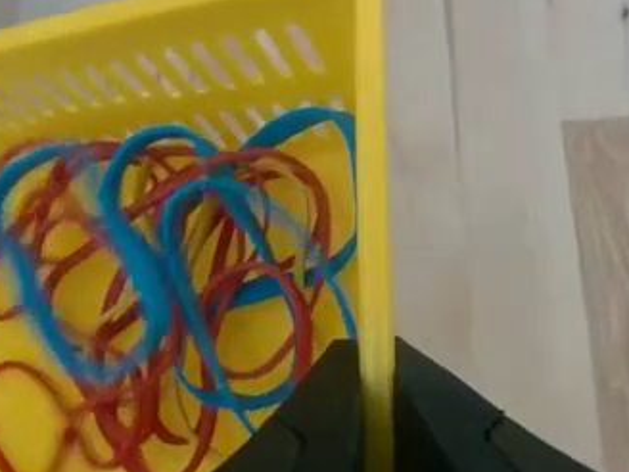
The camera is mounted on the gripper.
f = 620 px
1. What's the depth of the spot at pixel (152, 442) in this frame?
Approximately 6.5 inches.
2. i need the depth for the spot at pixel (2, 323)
It's 7.7 inches away.
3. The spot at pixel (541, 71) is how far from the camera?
Around 10.8 inches.
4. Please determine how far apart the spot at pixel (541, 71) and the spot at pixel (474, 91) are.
I'd say 1.2 inches.
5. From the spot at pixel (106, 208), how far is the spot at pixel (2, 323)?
Roughly 2.5 inches.
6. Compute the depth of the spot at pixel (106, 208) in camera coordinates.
About 6.4 inches from the camera.
